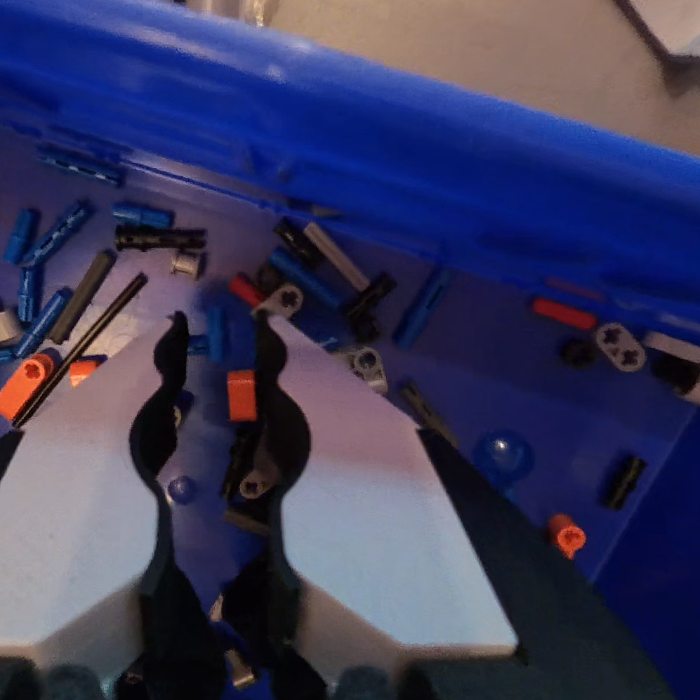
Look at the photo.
Give me the depth of the blue parts bin at (x=351, y=111).

Around 6.0 cm

Give me the depth of the surface at (x=146, y=361).

Around 10.5 cm

Give me the depth of the surface at (x=35, y=664).

Around 5.4 cm

Give me the depth of the surface at (x=157, y=61).

Around 5.8 cm

